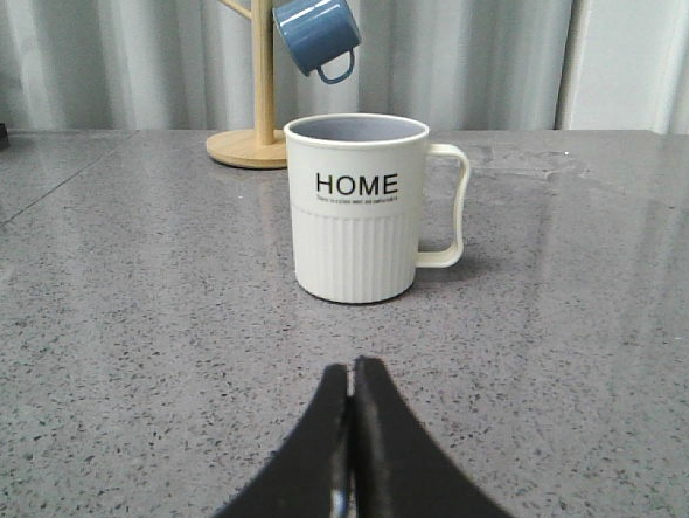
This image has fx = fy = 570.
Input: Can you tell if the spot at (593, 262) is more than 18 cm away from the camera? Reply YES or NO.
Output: YES.
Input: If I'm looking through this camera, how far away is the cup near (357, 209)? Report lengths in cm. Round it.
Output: 31 cm.
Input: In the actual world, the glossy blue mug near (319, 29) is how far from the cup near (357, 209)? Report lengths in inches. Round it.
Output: 12 in.
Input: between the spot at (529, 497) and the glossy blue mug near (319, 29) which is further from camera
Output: The glossy blue mug near (319, 29).
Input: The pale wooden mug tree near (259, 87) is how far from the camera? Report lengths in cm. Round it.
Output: 60 cm.
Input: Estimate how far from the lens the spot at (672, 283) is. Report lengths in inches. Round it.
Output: 14 in.
